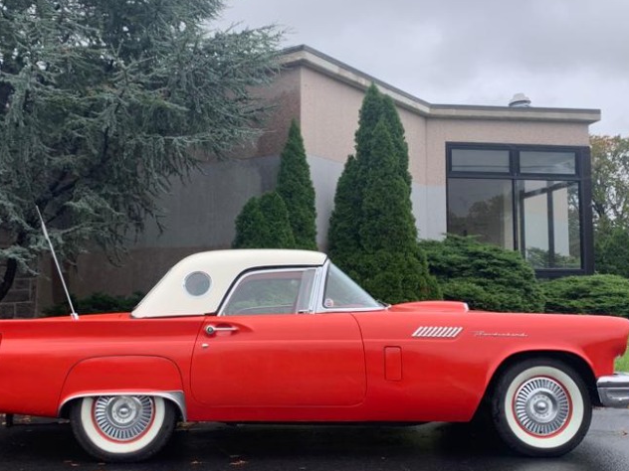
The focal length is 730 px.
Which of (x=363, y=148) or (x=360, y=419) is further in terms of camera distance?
(x=363, y=148)

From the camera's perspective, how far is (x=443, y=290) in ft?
44.7

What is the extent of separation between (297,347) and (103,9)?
8.18 m

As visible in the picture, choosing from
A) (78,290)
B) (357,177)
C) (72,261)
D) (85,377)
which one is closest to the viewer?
(85,377)

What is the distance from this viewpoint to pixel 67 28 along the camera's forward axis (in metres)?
10.3

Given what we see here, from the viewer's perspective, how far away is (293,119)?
42.9 feet

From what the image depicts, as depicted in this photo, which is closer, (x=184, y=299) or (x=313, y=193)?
(x=184, y=299)

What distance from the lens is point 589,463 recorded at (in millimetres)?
5521

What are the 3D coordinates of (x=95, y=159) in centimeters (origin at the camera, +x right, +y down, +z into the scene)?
(-328, -114, 1079)

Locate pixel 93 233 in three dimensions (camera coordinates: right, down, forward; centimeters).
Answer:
(-327, -4, 1067)

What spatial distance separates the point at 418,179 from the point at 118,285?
692 cm

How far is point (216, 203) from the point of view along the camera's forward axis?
14152mm

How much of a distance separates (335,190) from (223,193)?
85.6 inches

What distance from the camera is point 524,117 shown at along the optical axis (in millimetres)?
17326

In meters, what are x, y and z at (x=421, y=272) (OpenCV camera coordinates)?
(1.83, 0.64, 12.71)

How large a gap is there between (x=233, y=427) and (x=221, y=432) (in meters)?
0.20

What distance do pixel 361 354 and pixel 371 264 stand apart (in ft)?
24.1

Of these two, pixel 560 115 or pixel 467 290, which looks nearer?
pixel 467 290

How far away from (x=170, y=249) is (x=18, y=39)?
18.8 ft

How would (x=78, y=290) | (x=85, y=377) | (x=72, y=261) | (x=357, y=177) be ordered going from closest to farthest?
1. (x=85, y=377)
2. (x=72, y=261)
3. (x=357, y=177)
4. (x=78, y=290)

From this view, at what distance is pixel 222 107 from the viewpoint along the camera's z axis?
1120 cm

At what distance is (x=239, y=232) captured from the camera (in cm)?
1238

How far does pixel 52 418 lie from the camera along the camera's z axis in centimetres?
581
